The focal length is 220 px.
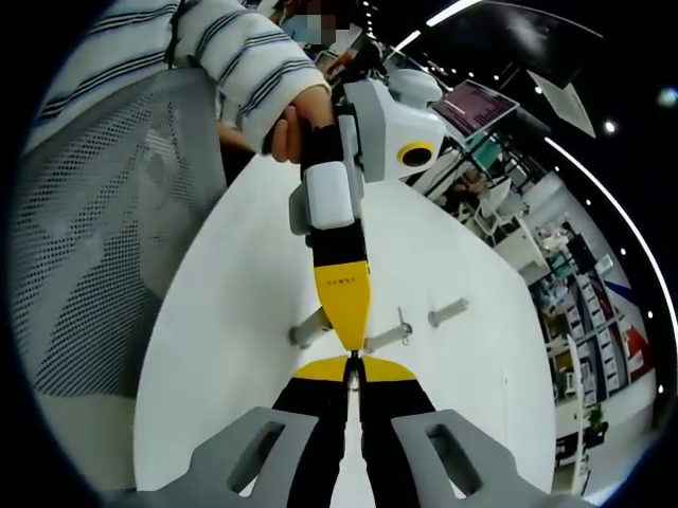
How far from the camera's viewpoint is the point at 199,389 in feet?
0.417

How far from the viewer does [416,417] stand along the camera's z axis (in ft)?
0.177

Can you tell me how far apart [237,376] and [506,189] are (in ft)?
8.058

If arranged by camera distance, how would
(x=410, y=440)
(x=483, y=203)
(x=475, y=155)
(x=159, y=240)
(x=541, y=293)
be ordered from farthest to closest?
(x=541, y=293) > (x=483, y=203) > (x=475, y=155) > (x=159, y=240) > (x=410, y=440)

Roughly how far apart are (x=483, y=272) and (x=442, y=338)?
1.124 feet

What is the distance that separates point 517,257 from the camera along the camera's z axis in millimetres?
2626

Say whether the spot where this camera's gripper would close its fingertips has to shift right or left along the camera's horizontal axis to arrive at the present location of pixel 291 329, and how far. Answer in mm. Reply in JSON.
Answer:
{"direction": "left", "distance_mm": 59}

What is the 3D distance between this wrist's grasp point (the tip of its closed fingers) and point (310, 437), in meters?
0.080

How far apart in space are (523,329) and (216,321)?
31.78 inches

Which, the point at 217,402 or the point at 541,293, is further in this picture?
the point at 541,293

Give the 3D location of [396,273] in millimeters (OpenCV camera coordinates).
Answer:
(71, 21, 334)

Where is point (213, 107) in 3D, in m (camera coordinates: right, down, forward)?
(-0.150, -0.167, 0.171)

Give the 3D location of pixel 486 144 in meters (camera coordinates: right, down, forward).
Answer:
(1.085, -0.913, 1.376)

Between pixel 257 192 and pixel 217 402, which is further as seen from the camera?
pixel 257 192

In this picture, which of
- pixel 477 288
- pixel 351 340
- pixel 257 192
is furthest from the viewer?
pixel 477 288

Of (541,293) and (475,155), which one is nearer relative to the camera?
(475,155)

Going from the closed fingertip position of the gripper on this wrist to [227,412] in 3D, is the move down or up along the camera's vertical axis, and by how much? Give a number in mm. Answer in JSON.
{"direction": "down", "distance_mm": 60}

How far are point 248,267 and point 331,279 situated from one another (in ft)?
0.468

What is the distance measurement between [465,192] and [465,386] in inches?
88.18

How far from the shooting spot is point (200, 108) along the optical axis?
0.510ft

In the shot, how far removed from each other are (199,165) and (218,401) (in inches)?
9.37

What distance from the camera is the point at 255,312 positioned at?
193 millimetres

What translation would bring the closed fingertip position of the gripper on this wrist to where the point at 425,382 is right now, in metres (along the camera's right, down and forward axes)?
(0.093, 0.097, 0.123)

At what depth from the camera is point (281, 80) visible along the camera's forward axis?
11.7 cm

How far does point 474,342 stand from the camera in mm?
353

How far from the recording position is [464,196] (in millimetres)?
2087

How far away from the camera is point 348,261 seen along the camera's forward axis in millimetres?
106
